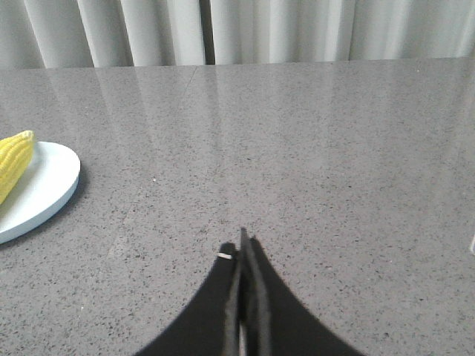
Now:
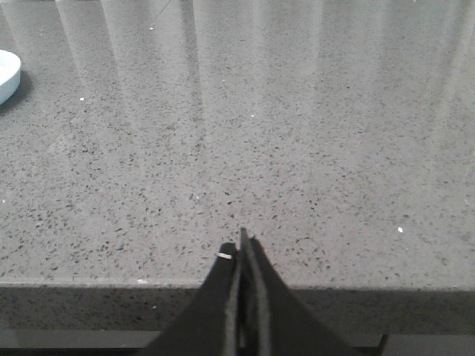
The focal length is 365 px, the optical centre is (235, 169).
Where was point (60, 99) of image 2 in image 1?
[112, 196]
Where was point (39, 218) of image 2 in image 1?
[110, 326]
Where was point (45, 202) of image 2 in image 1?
[113, 310]
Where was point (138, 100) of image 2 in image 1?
[175, 198]
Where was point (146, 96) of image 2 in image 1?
[182, 193]
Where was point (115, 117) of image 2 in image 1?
[158, 218]
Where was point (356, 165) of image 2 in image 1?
[352, 279]
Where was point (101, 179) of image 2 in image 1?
[152, 287]
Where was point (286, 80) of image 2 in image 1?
[297, 176]
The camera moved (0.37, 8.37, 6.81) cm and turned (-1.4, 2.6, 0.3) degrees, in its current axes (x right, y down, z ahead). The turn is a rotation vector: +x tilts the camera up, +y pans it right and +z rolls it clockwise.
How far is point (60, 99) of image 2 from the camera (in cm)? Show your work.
Match in image 1: (112, 196)
Lens distortion: small
Corrected for the turn = (112, 196) rotated by (1.4, -2.6, -0.3) degrees = (94, 188)
Shift in y = 188 - 99 = 89 px
Pixels from centre = 188 - 169 = 19 px
Depth = (focal length · move down - pixels from centre · move ahead) / shift = (365 · 8.37 - 19 · 6.81) / 89 = (3055.05 - 129.39) / 89 = 2925.66 / 89 = 32.9 cm
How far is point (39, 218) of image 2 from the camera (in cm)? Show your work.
Match in image 1: (110, 326)
Lens distortion: small
Corrected for the turn = (110, 326) rotated by (1.4, -2.6, -0.3) degrees = (93, 319)
Shift in y = 319 - 218 = 101 px
Pixels from centre = 319 - 169 = 150 px
Depth = (focal length · move down - pixels from centre · move ahead) / shift = (365 · 8.37 - 150 · 6.81) / 101 = (3055.05 - 1021.5) / 101 = 2033.55 / 101 = 20.1 cm
